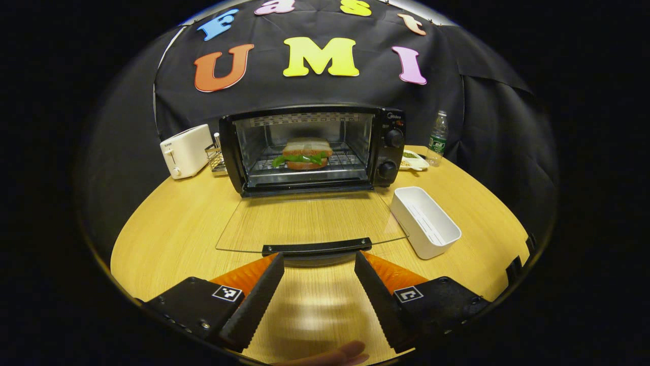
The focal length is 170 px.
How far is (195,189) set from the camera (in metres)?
0.340

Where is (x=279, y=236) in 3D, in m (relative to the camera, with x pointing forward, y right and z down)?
(0.236, -0.068, 0.089)

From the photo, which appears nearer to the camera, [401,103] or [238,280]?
[238,280]

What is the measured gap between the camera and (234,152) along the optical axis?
25.4 cm

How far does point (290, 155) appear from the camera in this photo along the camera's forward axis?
0.310 metres

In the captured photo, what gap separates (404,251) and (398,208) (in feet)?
0.275

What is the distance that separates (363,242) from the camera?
0.181m

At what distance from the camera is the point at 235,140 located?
0.246 metres

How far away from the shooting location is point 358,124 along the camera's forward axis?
12.63 inches

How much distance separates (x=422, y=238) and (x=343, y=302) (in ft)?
0.460

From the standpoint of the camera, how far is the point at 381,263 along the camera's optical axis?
0.113 m

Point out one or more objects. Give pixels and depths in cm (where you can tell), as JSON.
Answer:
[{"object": "electric oven", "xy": [313, 150], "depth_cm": 31.0}, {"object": "small divided dish", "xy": [414, 159], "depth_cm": 44.6}, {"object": "empty white rectangular tray", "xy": [425, 220], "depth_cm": 24.4}, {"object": "wooden table", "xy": [167, 234]}, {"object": "oven door", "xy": [310, 219], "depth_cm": 26.9}, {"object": "plastic bottle", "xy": [437, 138], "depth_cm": 39.0}]

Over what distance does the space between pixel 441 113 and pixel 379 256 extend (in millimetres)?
487

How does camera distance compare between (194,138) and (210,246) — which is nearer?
(210,246)

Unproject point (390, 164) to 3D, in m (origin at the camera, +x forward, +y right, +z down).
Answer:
(0.289, 0.128, -0.048)

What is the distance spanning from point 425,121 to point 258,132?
794 mm

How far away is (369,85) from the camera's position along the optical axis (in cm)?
56.6

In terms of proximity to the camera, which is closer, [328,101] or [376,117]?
[376,117]
